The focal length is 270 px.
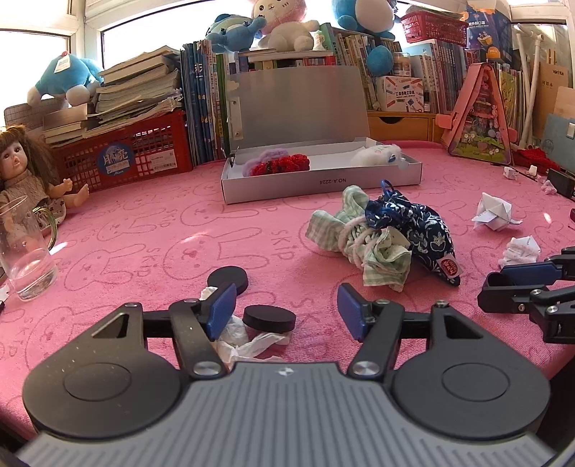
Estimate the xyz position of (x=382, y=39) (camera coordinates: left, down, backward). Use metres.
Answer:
(-0.260, -0.509, -0.572)

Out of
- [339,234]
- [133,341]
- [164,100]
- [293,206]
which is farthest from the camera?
[164,100]

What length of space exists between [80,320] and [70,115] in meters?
0.551

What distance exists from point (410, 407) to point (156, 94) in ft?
2.035

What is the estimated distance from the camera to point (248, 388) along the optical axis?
0.053 m

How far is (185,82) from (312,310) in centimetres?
55.3

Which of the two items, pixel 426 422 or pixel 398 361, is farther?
pixel 398 361

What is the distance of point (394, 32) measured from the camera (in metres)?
0.612

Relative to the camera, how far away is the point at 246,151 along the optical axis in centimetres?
55.0

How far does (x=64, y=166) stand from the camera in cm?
50.4

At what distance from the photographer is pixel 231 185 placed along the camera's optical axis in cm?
35.1

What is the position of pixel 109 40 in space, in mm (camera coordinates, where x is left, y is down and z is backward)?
(594, -618, -582)

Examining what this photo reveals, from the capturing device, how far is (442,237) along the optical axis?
0.588 feet

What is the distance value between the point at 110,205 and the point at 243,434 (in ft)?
1.677

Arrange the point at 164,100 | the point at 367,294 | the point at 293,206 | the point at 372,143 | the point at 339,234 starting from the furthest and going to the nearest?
the point at 372,143
the point at 164,100
the point at 293,206
the point at 339,234
the point at 367,294

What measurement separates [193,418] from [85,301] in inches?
9.20

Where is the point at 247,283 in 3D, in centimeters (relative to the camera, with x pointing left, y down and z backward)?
(3.2, 4.6, -21.1)

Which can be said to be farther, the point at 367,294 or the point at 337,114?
the point at 337,114

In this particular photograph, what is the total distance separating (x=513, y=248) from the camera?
19.3cm

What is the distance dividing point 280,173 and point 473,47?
2.710ft

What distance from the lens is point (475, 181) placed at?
394 millimetres

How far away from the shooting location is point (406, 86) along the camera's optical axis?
22.99 inches

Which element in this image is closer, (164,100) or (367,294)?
(367,294)
